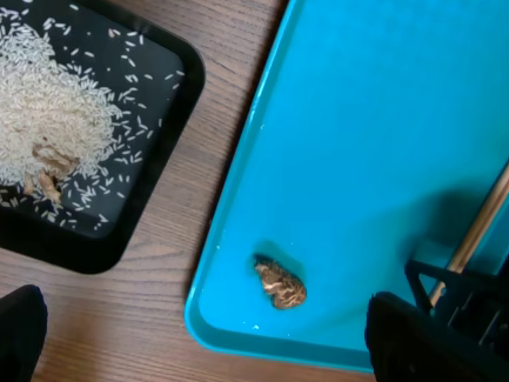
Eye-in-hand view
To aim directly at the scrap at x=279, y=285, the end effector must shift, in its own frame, down.
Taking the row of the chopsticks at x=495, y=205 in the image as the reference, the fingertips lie below it.
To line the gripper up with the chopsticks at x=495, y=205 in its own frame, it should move 27.9 centimetres to the right and 11.9 centimetres down.
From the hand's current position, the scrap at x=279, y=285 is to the right.
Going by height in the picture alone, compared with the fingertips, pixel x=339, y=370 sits lower.
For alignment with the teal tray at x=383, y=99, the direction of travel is right.
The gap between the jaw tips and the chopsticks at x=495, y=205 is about 39.0 centimetres.
